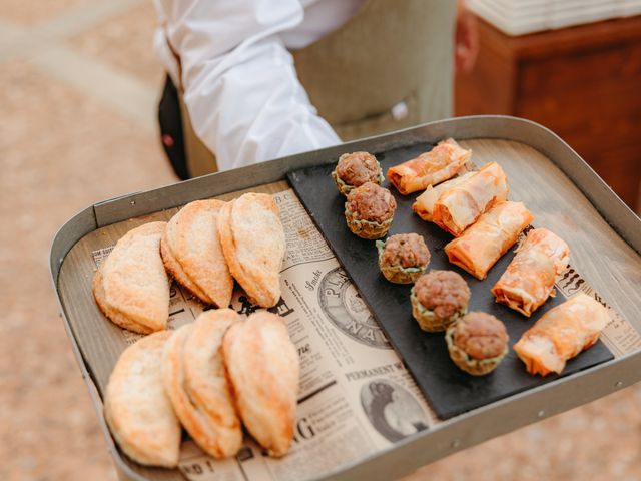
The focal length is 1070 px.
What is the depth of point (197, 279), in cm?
80.7
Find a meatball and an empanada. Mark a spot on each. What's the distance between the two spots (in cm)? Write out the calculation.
Meatball: pixel (477, 343), depth: about 74.3 cm
Empanada: pixel (203, 383), depth: about 71.9 cm
Offset in the image plane: about 19.0 cm
Depth offset = 74.3 - 71.9 = 2.4 cm
Straight-line distance = sqrt(offset in the image plane^2 + depth offset^2) = sqrt(19.0^2 + 2.4^2) = 19.2 cm
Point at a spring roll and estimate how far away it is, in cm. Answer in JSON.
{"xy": [562, 334], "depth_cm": 76.2}
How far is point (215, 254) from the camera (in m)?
0.831
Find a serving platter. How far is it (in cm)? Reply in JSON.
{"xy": [399, 308], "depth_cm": 80.7}
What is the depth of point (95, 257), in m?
0.849
